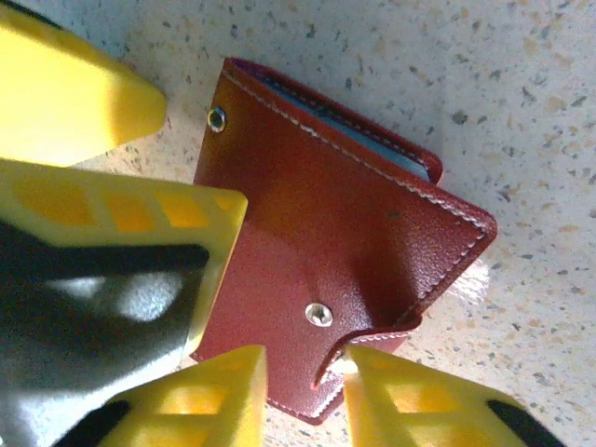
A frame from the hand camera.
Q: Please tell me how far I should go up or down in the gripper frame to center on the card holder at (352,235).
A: Up 2.6cm
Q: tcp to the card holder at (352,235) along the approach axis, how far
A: About 2.0cm
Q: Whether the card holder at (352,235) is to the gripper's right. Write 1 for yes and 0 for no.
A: 1
